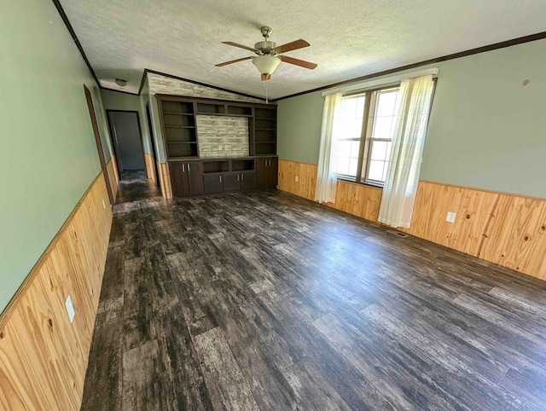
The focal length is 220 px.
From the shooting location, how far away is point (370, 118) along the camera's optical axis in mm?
3754

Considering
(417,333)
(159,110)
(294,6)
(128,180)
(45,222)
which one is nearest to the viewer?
(45,222)

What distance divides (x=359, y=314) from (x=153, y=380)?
1.53 meters

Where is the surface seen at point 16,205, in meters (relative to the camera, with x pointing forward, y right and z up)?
(0.96, -1.10, 0.00)

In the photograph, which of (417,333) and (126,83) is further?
(126,83)

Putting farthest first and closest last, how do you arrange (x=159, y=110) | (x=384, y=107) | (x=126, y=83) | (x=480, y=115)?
(x=126, y=83)
(x=159, y=110)
(x=384, y=107)
(x=480, y=115)

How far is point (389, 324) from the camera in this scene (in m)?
1.75

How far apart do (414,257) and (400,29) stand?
245cm

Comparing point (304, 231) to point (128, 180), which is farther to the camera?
point (128, 180)

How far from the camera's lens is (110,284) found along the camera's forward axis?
2.23 m

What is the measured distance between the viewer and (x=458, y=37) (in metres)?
2.26

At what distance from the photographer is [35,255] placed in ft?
3.51

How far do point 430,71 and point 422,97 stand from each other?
0.30 metres

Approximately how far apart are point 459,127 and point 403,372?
9.04ft

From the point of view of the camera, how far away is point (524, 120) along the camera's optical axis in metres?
2.24

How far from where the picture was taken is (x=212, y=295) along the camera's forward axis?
2.06 metres

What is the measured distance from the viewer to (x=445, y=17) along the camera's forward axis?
1944mm

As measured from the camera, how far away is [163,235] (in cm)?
325

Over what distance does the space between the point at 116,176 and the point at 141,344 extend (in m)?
6.80

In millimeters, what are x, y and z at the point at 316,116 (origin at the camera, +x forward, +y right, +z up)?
(4691, 901, 1865)

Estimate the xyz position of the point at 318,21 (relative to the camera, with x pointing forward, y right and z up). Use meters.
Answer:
(2.20, 0.45, 1.81)

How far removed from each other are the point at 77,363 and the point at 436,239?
3.83 meters

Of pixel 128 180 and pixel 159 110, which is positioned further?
pixel 128 180
